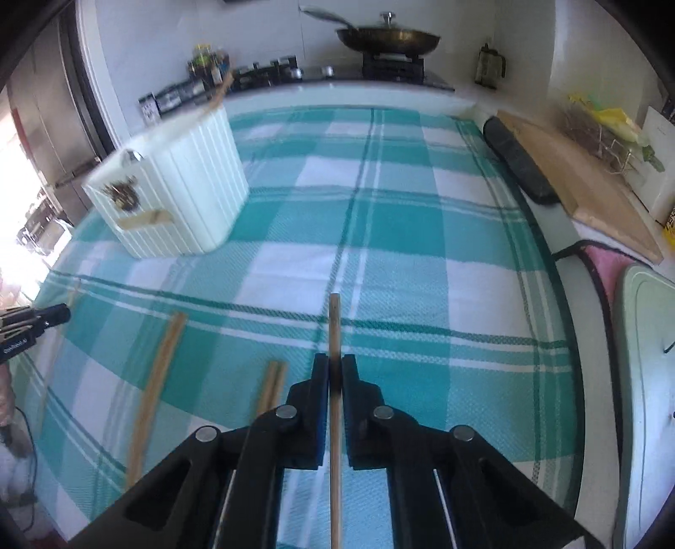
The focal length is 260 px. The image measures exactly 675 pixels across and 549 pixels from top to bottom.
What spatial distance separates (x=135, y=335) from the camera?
19.5cm

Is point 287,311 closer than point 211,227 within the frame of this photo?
Yes

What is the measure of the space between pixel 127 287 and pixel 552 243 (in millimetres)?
467

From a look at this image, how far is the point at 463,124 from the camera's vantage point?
0.41m

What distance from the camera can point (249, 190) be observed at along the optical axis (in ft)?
1.00

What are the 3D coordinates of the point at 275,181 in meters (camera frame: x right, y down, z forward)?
(-0.075, -0.143, 0.310)

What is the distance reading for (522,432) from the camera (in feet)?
0.42

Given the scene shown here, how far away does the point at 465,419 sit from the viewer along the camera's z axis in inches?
5.59

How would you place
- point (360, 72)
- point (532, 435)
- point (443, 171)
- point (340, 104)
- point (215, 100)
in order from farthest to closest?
1. point (360, 72)
2. point (340, 104)
3. point (443, 171)
4. point (215, 100)
5. point (532, 435)

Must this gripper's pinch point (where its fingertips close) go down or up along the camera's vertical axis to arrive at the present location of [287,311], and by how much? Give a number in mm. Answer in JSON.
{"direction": "up", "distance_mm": 21}

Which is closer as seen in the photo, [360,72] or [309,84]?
[309,84]

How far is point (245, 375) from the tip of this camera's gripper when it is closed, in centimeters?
8.1

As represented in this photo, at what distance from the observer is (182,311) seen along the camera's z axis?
0.680 ft

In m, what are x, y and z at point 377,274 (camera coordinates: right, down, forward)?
(0.037, -0.015, 0.215)

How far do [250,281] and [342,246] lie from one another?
8.8 centimetres

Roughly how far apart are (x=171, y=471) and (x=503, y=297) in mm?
240

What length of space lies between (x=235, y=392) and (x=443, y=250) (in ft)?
0.69

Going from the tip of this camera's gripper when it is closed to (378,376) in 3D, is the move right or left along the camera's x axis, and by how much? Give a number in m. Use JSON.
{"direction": "right", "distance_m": 0.029}

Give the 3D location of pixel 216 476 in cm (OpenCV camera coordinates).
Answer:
(-3.0, 4.8, 5.0)

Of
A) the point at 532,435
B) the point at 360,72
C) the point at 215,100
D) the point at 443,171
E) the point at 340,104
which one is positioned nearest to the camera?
the point at 532,435

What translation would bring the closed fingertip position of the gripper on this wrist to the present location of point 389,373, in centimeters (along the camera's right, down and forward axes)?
(3.7, 1.8, 3.9)

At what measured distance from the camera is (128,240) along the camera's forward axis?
22.8 cm

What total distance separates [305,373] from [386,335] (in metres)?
0.06

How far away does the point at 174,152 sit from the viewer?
0.16 metres

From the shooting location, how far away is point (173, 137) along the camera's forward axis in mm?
235

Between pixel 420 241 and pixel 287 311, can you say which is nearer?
pixel 287 311

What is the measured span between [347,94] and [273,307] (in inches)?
20.28
